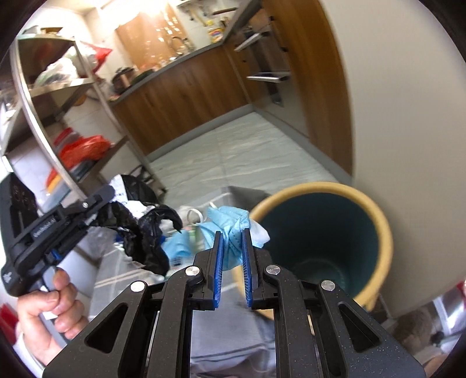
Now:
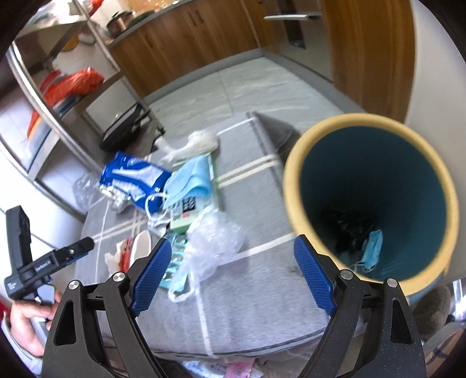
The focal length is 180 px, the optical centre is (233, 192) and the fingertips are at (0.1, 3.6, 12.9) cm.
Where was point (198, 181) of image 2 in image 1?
[182, 248]
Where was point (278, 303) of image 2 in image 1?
[229, 324]
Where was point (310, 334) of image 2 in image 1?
[250, 347]
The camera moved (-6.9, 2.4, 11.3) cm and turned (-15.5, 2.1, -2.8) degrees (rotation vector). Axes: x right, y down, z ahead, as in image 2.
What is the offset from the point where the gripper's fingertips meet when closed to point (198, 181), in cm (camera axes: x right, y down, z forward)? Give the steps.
In image 1: (182, 248)
Lens distortion: too large to triangulate
Estimated depth ≈ 20.4 cm
Right of the camera = (x − centre x) × depth ÷ focal length = (198 − 233) × 20.4 ÷ 180 = -4.0 cm
Down from the camera = (y − centre y) × depth ÷ focal length = (181 − 192) × 20.4 ÷ 180 = -1.2 cm
From the fingertips = (right, down, depth) − fingertips = (-4.0, -1.2, 20.4) − (0.1, 3.6, 12.9) = (-4.1, -4.8, 7.5) cm
Between the fingers? no
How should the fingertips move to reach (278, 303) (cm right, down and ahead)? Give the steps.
In image 1: (229, 324)
Lens distortion: too large to triangulate
Estimated depth ≈ 15.2 cm
Right of the camera ≈ 4.6 cm
Down from the camera ≈ 11.2 cm
From the fingertips = (right, down, depth) − fingertips = (4.6, 11.2, 15.2) − (0.1, 3.6, 12.9) = (4.5, 7.6, 2.3) cm
Between the fingers? no
